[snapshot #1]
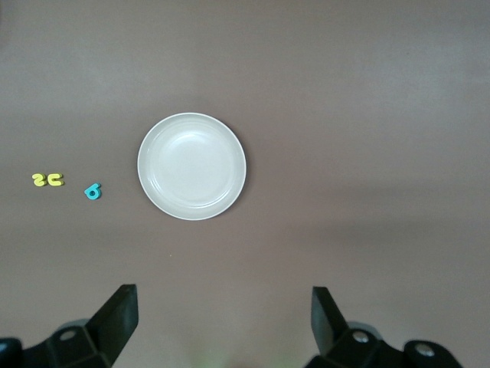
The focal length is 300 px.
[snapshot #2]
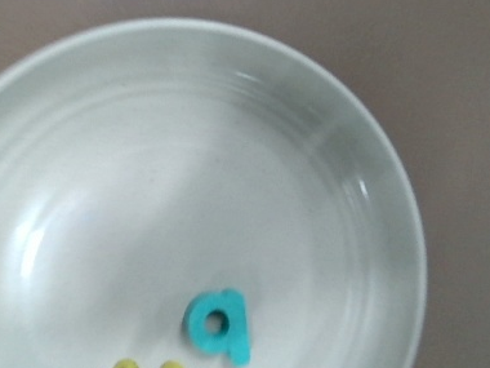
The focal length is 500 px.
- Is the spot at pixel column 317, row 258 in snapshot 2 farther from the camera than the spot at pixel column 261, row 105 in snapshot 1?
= No.
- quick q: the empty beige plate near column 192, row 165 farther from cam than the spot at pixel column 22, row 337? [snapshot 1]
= No.
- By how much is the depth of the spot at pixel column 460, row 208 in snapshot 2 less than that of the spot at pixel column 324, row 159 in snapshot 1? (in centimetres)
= 31.5
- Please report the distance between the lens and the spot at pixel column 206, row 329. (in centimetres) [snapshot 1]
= 63.9
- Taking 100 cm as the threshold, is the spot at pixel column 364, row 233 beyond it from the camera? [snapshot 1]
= No.
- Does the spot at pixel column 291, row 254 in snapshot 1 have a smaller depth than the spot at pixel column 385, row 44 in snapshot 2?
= No.
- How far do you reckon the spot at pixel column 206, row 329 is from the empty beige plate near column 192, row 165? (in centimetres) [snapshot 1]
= 35.8
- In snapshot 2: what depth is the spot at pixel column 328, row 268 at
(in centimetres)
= 21.5
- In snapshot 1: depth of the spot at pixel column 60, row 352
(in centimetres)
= 9.6
